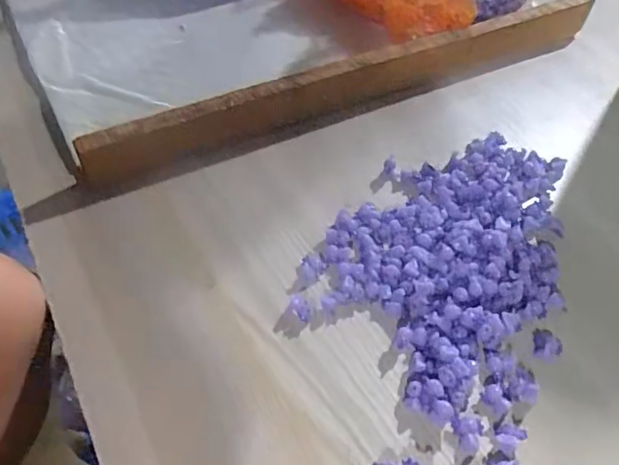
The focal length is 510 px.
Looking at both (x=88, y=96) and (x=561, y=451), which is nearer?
(x=561, y=451)

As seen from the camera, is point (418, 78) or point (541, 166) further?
point (418, 78)

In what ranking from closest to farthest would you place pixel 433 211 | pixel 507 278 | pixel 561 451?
pixel 561 451 < pixel 507 278 < pixel 433 211

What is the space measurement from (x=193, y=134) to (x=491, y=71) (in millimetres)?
343

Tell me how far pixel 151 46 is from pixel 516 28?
15.52 inches

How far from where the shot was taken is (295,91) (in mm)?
452

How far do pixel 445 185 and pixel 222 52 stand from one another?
0.275 meters

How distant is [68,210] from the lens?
39.5 cm

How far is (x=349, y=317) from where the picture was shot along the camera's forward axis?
14.19 inches

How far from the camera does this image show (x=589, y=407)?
326mm

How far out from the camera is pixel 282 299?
0.367 meters

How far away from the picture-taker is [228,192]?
424mm

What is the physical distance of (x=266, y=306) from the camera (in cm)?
36.1

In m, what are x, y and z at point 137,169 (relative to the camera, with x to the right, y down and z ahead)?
(-0.136, -0.050, 0.406)

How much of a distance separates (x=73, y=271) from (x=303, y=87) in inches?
9.54

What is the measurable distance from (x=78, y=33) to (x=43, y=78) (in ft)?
0.213

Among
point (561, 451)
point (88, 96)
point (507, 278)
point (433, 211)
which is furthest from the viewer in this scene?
point (88, 96)

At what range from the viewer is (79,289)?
35.6 centimetres

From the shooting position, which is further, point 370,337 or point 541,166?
point 541,166

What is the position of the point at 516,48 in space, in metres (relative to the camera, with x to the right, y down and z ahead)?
(0.237, -0.210, 0.574)

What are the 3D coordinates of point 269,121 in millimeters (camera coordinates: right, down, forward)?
(-36, -98, 451)

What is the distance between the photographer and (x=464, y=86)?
542mm

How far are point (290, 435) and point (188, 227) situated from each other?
6.93 inches
